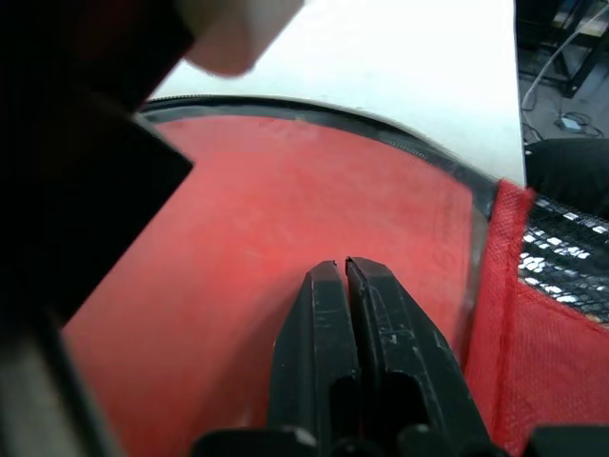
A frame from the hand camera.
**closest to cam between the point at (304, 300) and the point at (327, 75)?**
point at (304, 300)

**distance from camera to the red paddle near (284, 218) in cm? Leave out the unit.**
12.8

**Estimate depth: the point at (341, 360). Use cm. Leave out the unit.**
6.3

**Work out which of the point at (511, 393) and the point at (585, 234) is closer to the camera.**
point at (511, 393)

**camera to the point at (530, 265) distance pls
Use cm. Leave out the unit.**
12.2

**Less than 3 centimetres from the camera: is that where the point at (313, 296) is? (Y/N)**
N

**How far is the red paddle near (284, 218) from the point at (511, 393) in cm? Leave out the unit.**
8.2

